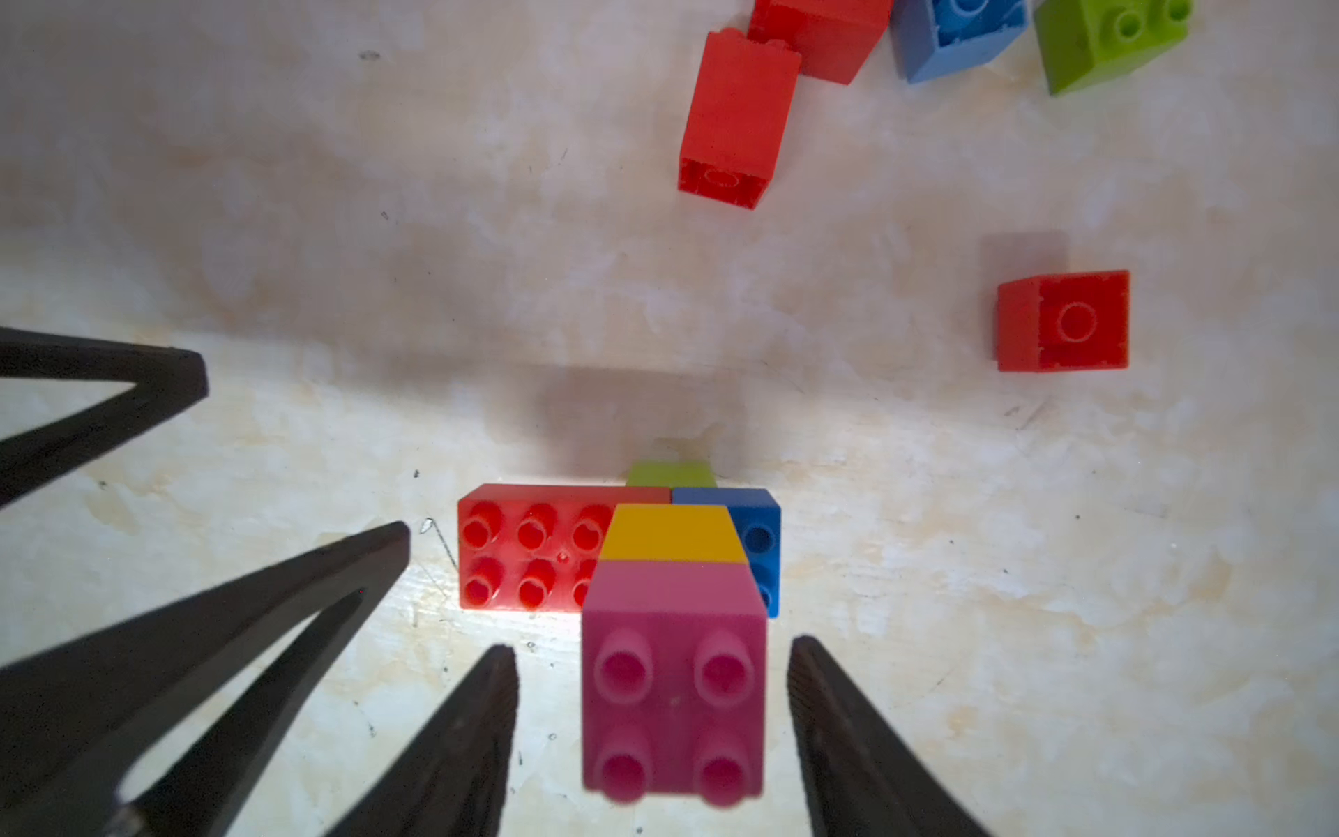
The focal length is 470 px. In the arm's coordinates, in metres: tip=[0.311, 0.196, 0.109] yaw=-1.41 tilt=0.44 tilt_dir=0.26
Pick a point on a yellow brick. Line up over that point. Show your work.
Yellow brick: at (670, 533)
Where the gripper would land: (655, 669)
Offset right in the image ≈ 0.002 m
Offset up in the image ≈ 0.021 m
Image right, in the arm's axes = (cos(yaw), sin(yaw)) = (cos(-1.41), sin(-1.41)) = (0.160, -0.987)
Image up, in the arm's axes = (-sin(yaw), cos(yaw)) = (0.987, 0.160)
Move = offset right · image right + offset up · image up = 0.002 · (0.160, -0.987) + 0.021 · (0.987, 0.160) = (0.021, 0.001) m
New position = tip + move = (0.311, 0.196) + (0.021, 0.001) = (0.332, 0.197) m
Distance to move = √(0.021² + 0.001²) = 0.021 m
Lined up before moving (within 0.02 m)? 0.021 ≥ 0.02, so no
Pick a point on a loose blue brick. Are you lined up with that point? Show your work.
Loose blue brick: at (957, 30)
Where the gripper would land: (655, 669)
Offset right in the image ≈ 0.101 m
Offset up in the image ≈ 0.172 m
Image right, in the arm's axes = (cos(yaw), sin(yaw)) = (cos(-1.41), sin(-1.41)) = (0.160, -0.987)
Image up, in the arm's axes = (-sin(yaw), cos(yaw)) = (0.987, 0.160)
Move = offset right · image right + offset up · image up = 0.101 · (0.160, -0.987) + 0.172 · (0.987, 0.160) = (0.186, -0.072) m
New position = tip + move = (0.311, 0.196) + (0.186, -0.072) = (0.497, 0.124) m
Distance to move = √(0.186² + (-0.072)²) = 0.199 m
Lined up (within 0.02 m)? 0.199 ≥ 0.02, so no
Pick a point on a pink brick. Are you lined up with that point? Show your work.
Pink brick: at (673, 696)
Where the gripper would land: (655, 669)
Offset right in the image ≈ 0.003 m
Offset up in the image ≈ 0.007 m (as if seen from straight overhead; perspective puts the point's pixel below the landing spot)
Image right, in the arm's axes = (cos(yaw), sin(yaw)) = (cos(-1.41), sin(-1.41)) = (0.160, -0.987)
Image up, in the arm's axes = (-sin(yaw), cos(yaw)) = (0.987, 0.160)
Move = offset right · image right + offset up · image up = 0.003 · (0.160, -0.987) + 0.007 · (0.987, 0.160) = (0.007, -0.002) m
New position = tip + move = (0.311, 0.196) + (0.007, -0.002) = (0.318, 0.194) m
Distance to move = √(0.007² + (-0.002)²) = 0.007 m
Lined up (within 0.02 m)? 0.007 < 0.02, so yes
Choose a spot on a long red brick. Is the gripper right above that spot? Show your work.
Long red brick: at (528, 552)
Where the gripper would land: (655, 669)
Offset right in the image ≈ -0.039 m
Offset up in the image ≈ 0.008 m
Image right, in the arm's axes = (cos(yaw), sin(yaw)) = (cos(-1.41), sin(-1.41)) = (0.160, -0.987)
Image up, in the arm's axes = (-sin(yaw), cos(yaw)) = (0.987, 0.160)
Move = offset right · image right + offset up · image up = -0.039 · (0.160, -0.987) + 0.008 · (0.987, 0.160) = (0.002, 0.040) m
New position = tip + move = (0.311, 0.196) + (0.002, 0.040) = (0.313, 0.236) m
Distance to move = √(0.002² + 0.040²) = 0.040 m
Lined up (within 0.02 m)? 0.040 ≥ 0.02, so no
